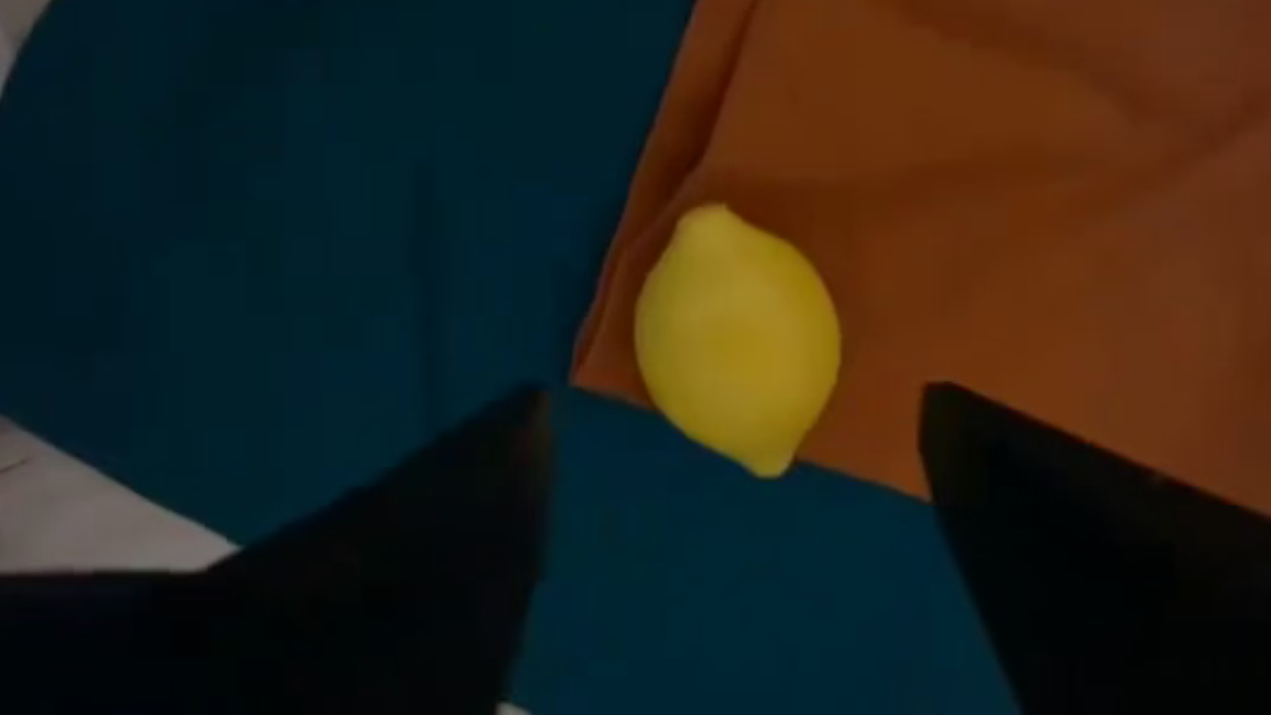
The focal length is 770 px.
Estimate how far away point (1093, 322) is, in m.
0.202
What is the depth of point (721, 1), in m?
0.173
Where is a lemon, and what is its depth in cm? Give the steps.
Location: (735, 342)
Endpoints: (643, 286), (833, 392)
Size in the image = sqrt((833 - 643)^2 + (392 - 286)^2) = 218 px
Physical size ≈ 5.1 cm
Depth = focal length * physical size / size in the image = 770 * 5.1 / 218 = 18.0 cm
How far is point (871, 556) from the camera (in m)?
0.217
